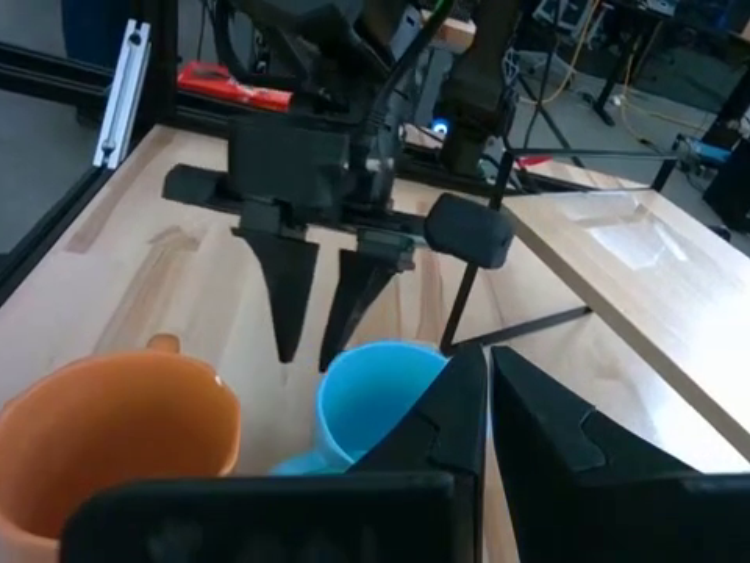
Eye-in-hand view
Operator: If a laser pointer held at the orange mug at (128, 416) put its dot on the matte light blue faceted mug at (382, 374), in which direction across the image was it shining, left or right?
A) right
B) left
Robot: A)
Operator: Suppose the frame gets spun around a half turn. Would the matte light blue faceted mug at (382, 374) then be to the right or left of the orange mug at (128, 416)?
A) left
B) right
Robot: A)
